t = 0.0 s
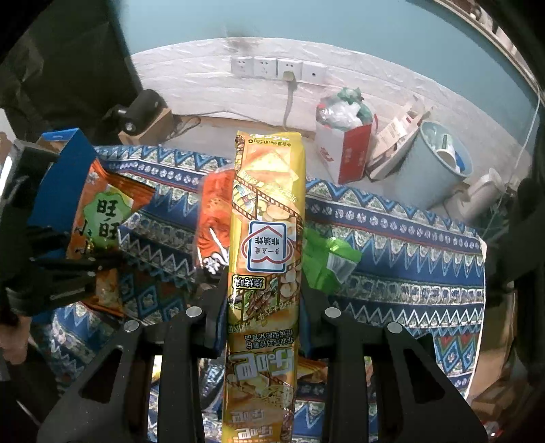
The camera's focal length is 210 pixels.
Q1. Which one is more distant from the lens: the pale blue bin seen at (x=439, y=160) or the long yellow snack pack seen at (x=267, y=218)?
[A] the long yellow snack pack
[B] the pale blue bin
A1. B

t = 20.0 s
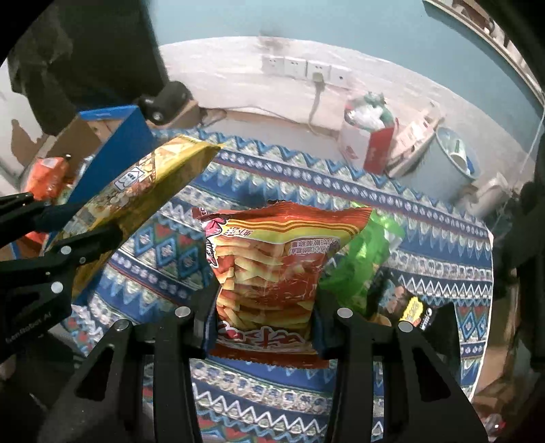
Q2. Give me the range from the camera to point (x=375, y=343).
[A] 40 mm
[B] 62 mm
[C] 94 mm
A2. B

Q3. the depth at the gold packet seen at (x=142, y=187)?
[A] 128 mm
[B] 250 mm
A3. A

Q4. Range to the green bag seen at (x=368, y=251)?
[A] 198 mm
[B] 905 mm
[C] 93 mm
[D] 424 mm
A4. A

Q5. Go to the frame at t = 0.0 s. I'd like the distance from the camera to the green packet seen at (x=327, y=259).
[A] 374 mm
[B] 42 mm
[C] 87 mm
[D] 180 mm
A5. D

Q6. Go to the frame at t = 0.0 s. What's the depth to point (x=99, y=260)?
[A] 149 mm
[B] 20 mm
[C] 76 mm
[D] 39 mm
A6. A

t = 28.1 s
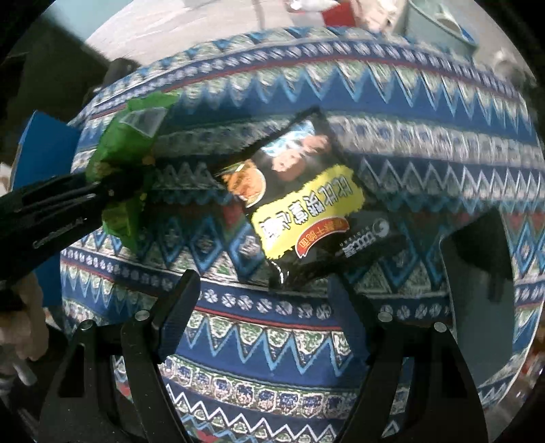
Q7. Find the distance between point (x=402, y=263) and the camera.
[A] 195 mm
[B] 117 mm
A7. B

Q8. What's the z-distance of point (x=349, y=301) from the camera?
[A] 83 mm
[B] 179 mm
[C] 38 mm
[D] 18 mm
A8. A

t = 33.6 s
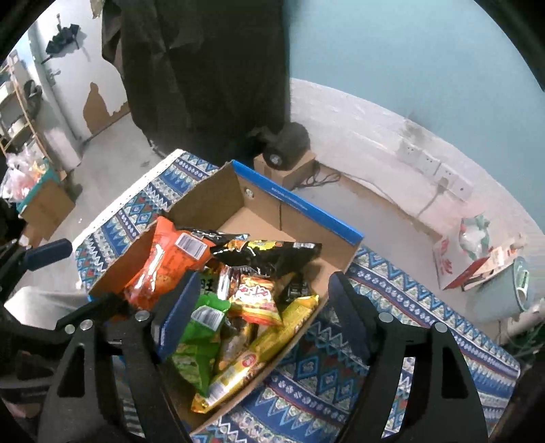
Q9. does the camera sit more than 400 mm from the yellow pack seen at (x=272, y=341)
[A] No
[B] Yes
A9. A

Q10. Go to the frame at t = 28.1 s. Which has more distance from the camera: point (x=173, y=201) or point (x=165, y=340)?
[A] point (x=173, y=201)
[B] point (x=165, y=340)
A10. A

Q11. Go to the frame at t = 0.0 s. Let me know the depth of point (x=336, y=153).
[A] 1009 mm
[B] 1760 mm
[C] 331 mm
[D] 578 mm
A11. D

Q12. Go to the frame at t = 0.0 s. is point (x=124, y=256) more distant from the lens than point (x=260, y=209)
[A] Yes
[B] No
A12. A

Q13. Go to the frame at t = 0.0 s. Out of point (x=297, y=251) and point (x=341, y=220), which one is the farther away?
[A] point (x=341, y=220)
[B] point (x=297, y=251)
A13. A

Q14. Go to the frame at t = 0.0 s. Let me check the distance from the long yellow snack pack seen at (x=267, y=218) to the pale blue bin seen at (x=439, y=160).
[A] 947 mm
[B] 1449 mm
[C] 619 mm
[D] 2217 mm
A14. C

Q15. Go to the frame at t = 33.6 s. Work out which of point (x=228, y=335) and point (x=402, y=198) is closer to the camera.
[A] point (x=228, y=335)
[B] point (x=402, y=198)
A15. A

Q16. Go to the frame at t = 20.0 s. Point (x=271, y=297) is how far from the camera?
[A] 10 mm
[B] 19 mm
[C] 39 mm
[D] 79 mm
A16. D

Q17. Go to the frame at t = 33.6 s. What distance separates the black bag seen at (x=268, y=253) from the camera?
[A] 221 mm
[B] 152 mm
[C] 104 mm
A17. A

